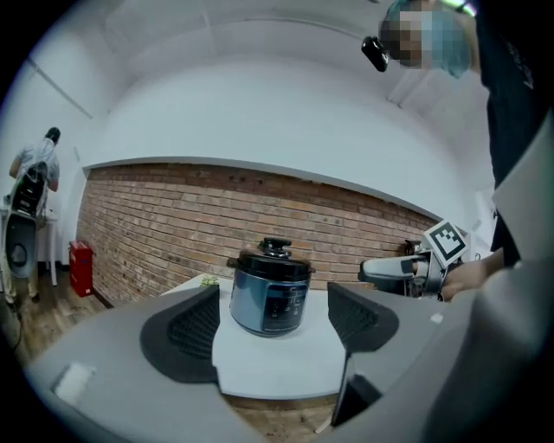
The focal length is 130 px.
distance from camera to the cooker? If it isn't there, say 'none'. approx. 11.4 inches
